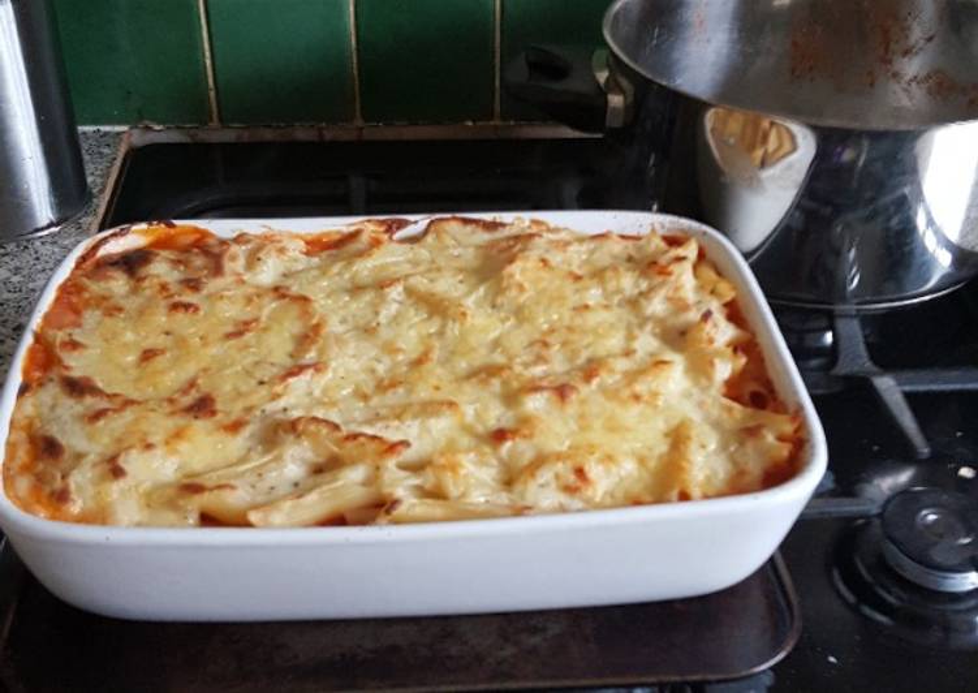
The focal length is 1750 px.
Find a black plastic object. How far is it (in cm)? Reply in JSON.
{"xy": [559, 85], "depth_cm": 95.3}
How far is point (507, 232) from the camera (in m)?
0.894
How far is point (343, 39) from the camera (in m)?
1.072
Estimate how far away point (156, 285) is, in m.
0.857
